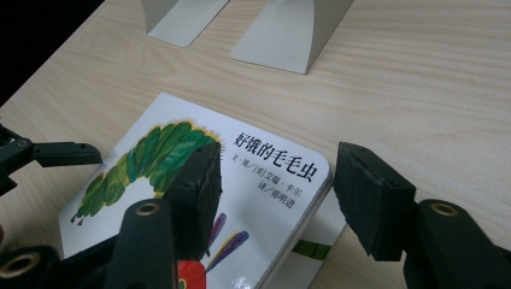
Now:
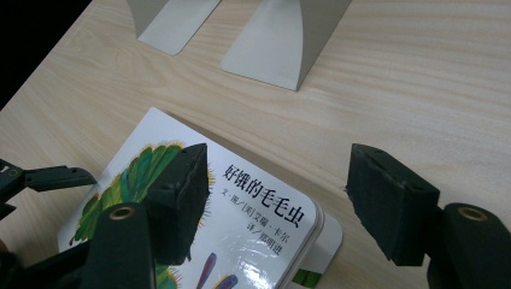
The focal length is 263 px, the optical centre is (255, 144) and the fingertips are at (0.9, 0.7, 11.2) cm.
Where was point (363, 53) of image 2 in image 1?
[369, 40]
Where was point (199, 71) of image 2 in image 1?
[209, 60]
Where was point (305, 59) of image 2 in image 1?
[314, 47]
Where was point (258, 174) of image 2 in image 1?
[269, 138]
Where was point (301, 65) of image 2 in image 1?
[310, 52]
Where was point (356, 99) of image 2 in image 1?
[364, 79]
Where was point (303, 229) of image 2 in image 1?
[316, 182]
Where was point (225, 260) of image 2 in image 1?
[236, 219]
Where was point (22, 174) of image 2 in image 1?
[30, 145]
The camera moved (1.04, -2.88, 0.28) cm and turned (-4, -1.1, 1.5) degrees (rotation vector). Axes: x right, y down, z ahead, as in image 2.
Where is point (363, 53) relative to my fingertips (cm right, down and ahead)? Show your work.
Match in image 1: (369, 40)
Lens distortion: small
Corrected for the turn = (369, 40) rotated by (4, 1.1, -1.5) degrees = (376, 14)
Parallax in y = 14 - 53 = -39 px
Pixels from centre = 14 - 144 = -130 px
Depth = (focal length * move down - pixels from centre * move ahead) / parallax = (263 * (-2.88) - (-130) * 0.28) / (-39) = (-757.44 - (-36.4)) / (-39) = -721.04 / (-39) = 18.5 cm
Right of the camera = (x - centre x) * depth / focal length = (363 - 255) * 18.5 / 263 = 7.6 cm
Down from the camera = (y - centre y) * depth / focal length = (53 - 144) * 18.5 / 263 = -6.4 cm
Offset = (right, down, depth) - fingertips = (7.6, -6.4, 18.5) - (0.9, 0.7, 11.2) = (6.7, -7.1, 7.3) cm
Between the fingers? no
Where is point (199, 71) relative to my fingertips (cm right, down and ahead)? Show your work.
Match in image 1: (209, 60)
Lens distortion: small
Corrected for the turn = (209, 60) rotated by (4, 1.1, -1.5) degrees = (211, 41)
Parallax in y = 41 - 71 = -30 px
Pixels from centre = 41 - 144 = -103 px
Depth = (focal length * move down - pixels from centre * move ahead) / parallax = (263 * (-2.88) - (-103) * 0.28) / (-30) = (-757.44 - (-28.84)) / (-30) = -728.6 / (-30) = 24.3 cm
Right of the camera = (x - centre x) * depth / focal length = (199 - 255) * 24.3 / 263 = -5.2 cm
Down from the camera = (y - centre y) * depth / focal length = (71 - 144) * 24.3 / 263 = -6.7 cm
Offset = (right, down, depth) - fingertips = (-5.2, -6.7, 24.3) - (0.9, 0.7, 11.2) = (-6.1, -7.4, 13.1) cm
Between the fingers? no
